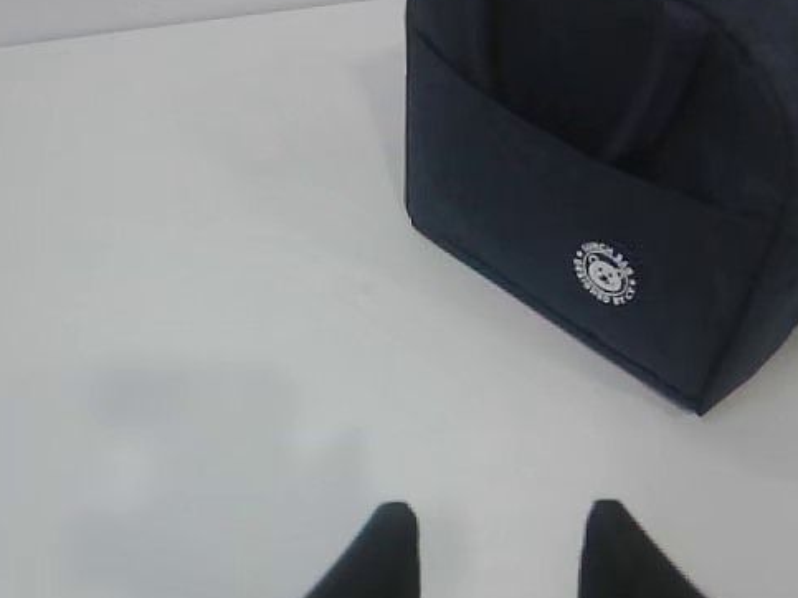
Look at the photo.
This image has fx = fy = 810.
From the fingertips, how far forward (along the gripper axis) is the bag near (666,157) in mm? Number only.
227
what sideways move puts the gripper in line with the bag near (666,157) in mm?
69 right
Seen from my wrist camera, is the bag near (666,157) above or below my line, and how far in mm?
26 up
